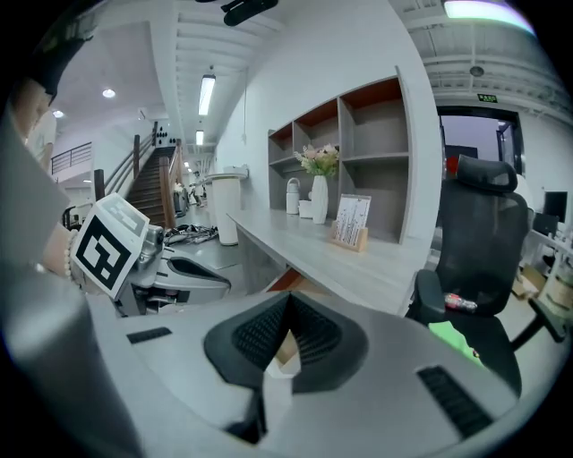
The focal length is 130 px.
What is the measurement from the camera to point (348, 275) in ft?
0.775

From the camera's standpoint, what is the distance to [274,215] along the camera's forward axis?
2.635 ft

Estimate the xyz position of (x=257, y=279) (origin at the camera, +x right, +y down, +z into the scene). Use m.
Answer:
(-0.278, 0.446, 1.052)

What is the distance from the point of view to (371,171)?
49.4cm

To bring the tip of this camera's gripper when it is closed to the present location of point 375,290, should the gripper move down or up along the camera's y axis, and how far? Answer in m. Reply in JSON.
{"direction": "down", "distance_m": 0.054}

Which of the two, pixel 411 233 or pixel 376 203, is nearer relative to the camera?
pixel 411 233

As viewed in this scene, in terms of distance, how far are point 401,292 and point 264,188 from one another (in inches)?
52.44

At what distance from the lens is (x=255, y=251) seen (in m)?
1.005

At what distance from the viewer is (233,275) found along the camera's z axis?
981mm

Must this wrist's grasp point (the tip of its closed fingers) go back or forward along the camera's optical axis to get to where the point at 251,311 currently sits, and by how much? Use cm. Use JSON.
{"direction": "back", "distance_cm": 4.1}

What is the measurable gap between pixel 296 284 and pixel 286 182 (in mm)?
790

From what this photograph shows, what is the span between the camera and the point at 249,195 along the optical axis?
171.4 centimetres

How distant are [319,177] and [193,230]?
183.5 cm

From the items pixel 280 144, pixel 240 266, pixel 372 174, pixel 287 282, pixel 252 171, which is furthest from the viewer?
pixel 252 171

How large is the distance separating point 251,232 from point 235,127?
2.305 meters

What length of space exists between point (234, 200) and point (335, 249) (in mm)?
1289

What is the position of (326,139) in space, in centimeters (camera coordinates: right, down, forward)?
(18.8, -46.3, 63.8)

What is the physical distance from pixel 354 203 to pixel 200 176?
5353 mm

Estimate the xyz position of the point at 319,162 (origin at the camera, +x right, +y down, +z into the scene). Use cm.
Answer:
(11.3, -25.6, 51.1)

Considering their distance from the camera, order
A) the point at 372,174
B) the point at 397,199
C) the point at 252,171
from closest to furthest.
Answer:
the point at 397,199
the point at 372,174
the point at 252,171

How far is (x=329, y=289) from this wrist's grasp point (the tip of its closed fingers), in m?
0.130

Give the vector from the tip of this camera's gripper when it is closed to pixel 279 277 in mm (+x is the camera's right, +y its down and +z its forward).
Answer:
(-26, 98, 268)

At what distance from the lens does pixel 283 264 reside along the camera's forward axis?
1.358 feet

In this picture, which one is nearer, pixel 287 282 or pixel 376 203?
pixel 287 282

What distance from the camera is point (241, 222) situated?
0.633m

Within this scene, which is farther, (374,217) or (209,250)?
(209,250)

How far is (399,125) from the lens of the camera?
0.350 meters
